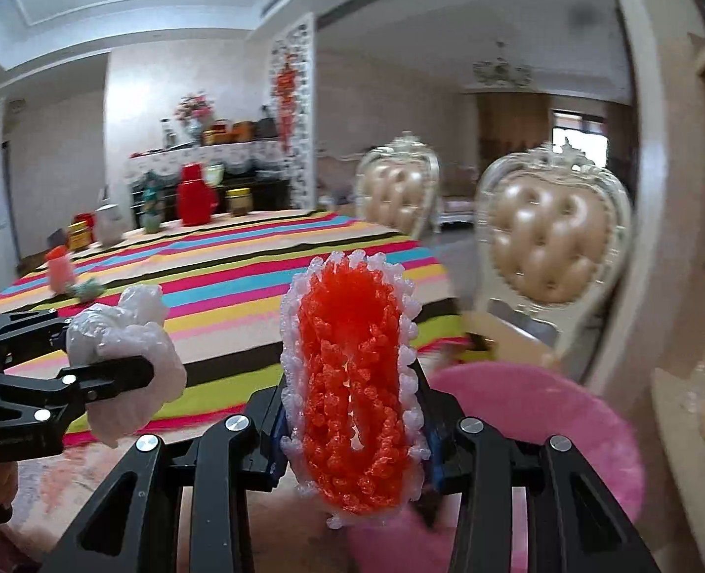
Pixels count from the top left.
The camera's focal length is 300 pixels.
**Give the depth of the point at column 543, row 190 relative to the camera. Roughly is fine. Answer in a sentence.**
The range from the camera to the point at column 543, row 190 is 0.77 m.

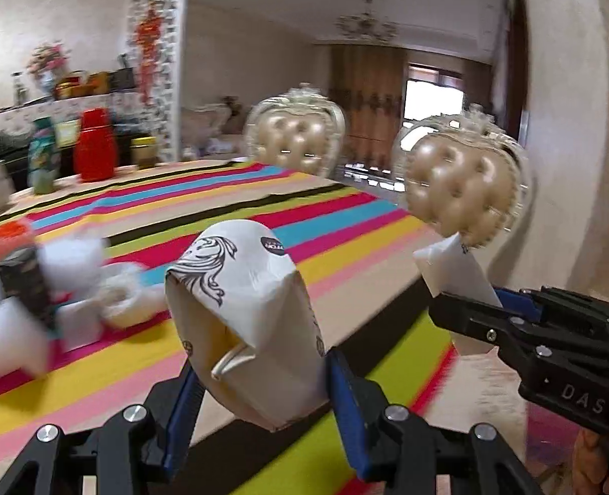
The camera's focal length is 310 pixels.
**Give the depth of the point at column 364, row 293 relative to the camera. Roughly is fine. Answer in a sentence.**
The range from the camera to the point at column 364, row 293 is 0.35 m.

